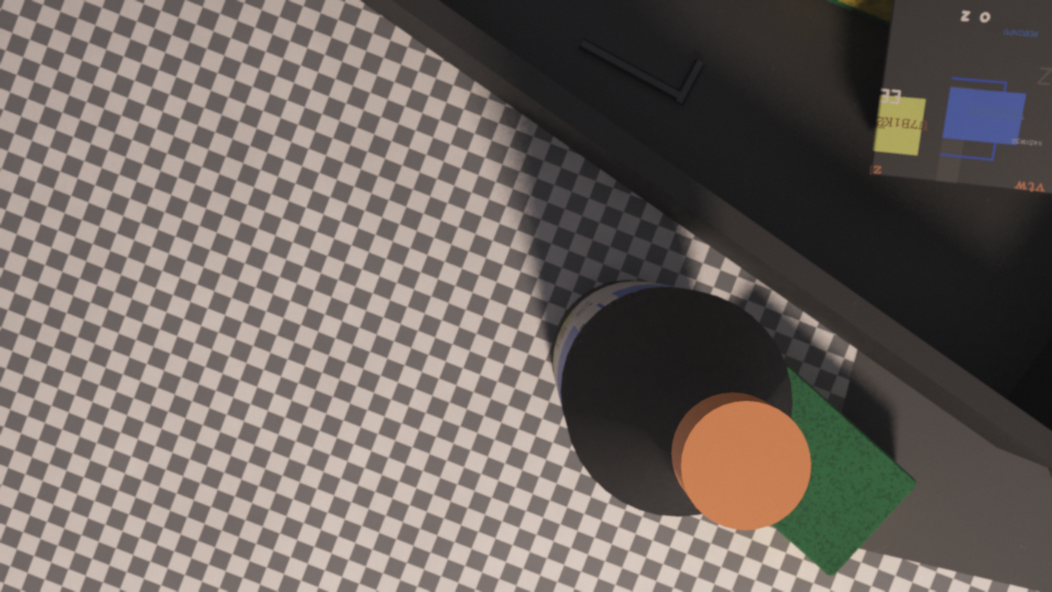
Which one is more in the foreground, pixel column 909, row 588 or the bottle @ column 680, row 404?
A) the bottle @ column 680, row 404
B) pixel column 909, row 588
=> A
Say how far the bottle @ column 680, row 404 is from pixel column 695, row 367.
A) 3.5 cm
B) 1.6 cm
C) 15.6 cm
D) 7.4 cm
=> A
Is the camera more than 87 cm away from pixel column 829, row 16?
A) Yes
B) No
=> B
Estimate the camera's range to pixel column 695, row 367.
A) 3.5 cm
B) 15.6 cm
C) 7.4 cm
D) 32.7 cm
=> D
What distance is pixel column 703, row 244 from the camera at?
A) 29.2 cm
B) 56.1 cm
C) 207.3 cm
D) 107.8 cm
=> B
Next, the distance between pixel column 829, row 16 and pixel column 551, row 409.
A) 6.0 cm
B) 46.7 cm
C) 11.9 cm
D) 23.6 cm
=> D
